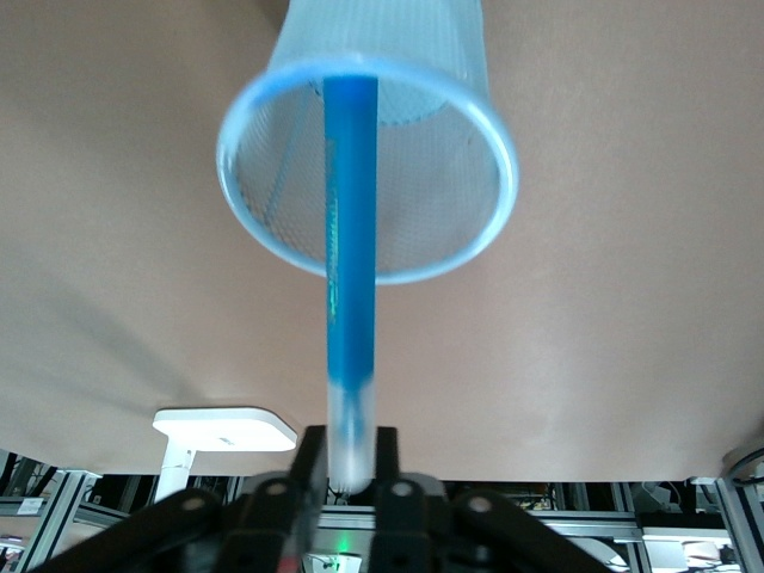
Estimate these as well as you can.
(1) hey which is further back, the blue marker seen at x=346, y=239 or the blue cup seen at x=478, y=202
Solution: the blue cup
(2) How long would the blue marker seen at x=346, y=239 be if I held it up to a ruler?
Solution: approximately 12.1 cm
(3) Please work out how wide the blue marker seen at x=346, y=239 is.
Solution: approximately 1.3 cm
